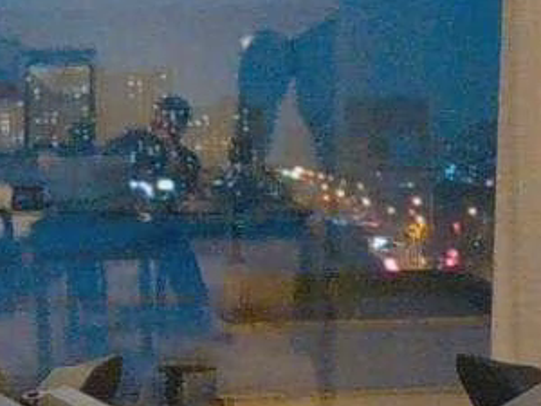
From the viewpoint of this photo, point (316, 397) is 26 inches away.
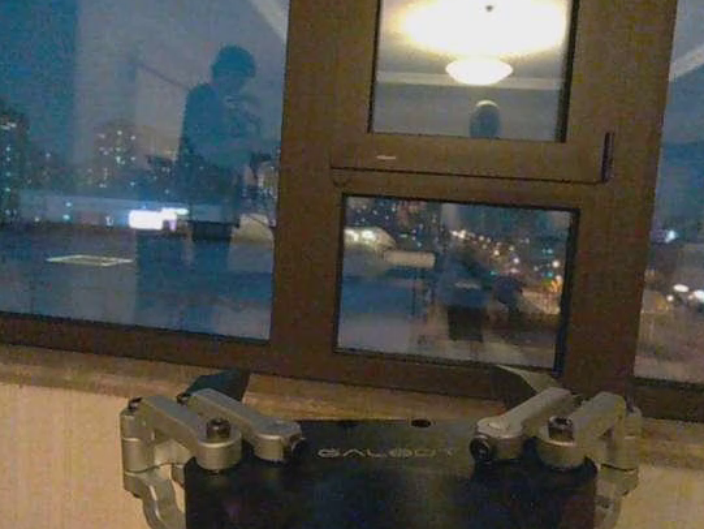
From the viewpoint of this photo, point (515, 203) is 29 inches away.
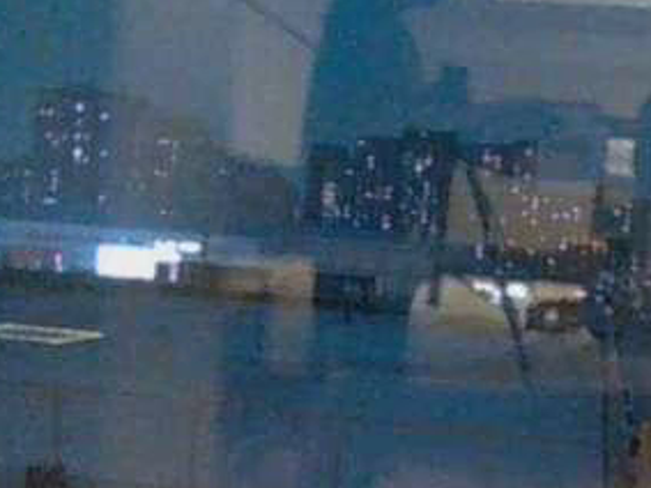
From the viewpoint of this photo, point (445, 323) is 25 inches away.
